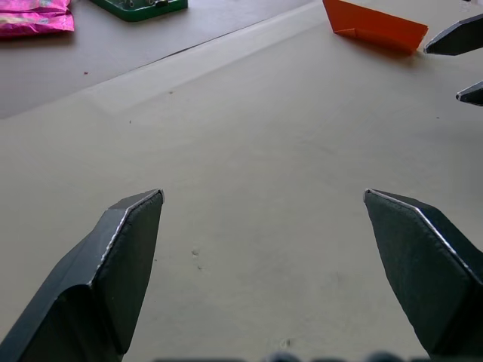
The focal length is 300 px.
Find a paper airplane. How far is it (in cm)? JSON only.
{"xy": [356, 22], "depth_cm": 38.5}
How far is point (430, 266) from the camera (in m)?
0.068
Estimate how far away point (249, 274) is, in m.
0.175
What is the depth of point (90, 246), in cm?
6.5
